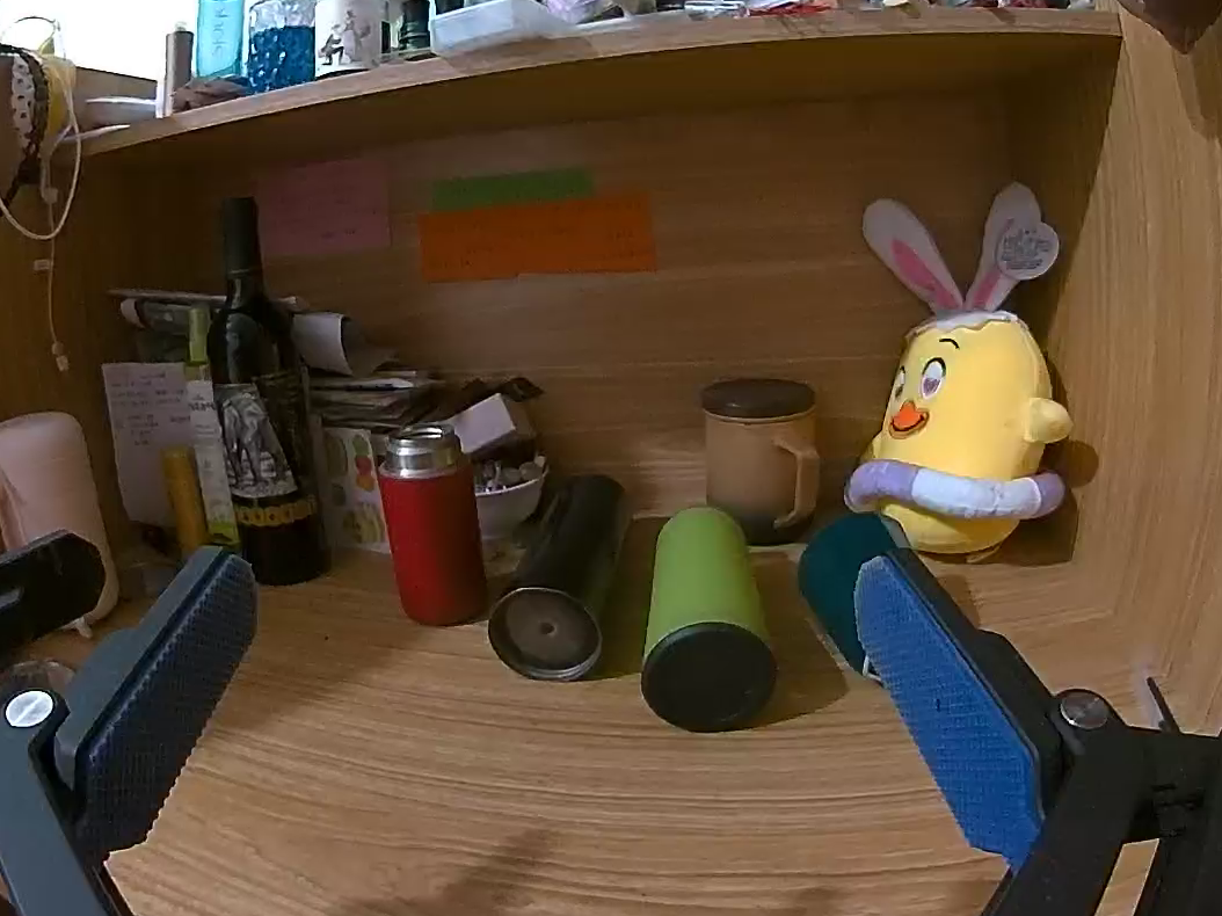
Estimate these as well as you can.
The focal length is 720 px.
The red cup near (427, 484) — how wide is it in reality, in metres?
0.059

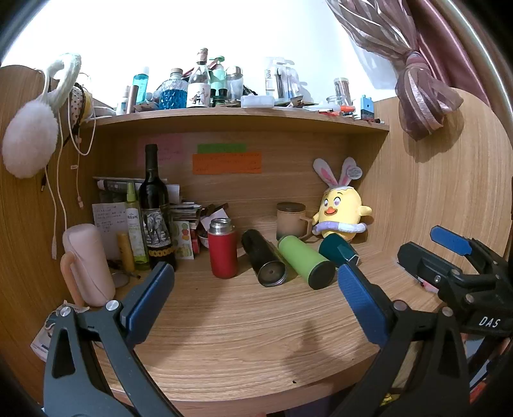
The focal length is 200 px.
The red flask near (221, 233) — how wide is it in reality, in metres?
0.058

